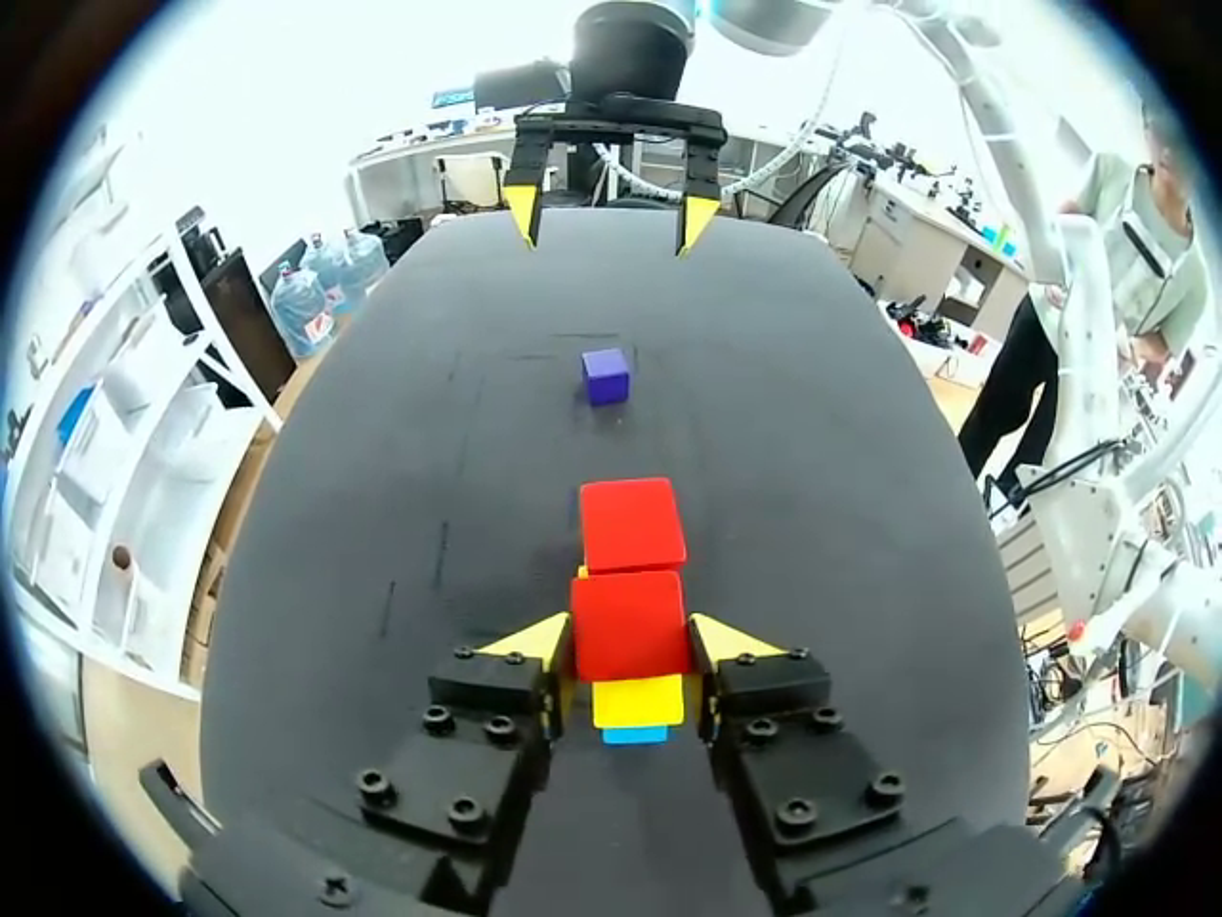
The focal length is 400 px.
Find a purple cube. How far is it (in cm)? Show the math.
Location: (606, 375)
Edges: (602, 349), (610, 404)
Apparent size = √((610 - 602)² + (404 - 349)²) = 56 px
Actual size ≈ 4.3 cm
Distance from the camera = focal length × actual size / apparent size = 400 × 4.3 / 56 = 30.7 cm
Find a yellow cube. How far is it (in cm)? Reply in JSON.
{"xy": [634, 702], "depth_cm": 11.7}
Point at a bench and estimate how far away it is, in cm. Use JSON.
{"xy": [384, 497], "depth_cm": 25.4}
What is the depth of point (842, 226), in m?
1.932
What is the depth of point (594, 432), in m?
0.297
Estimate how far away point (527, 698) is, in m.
0.067
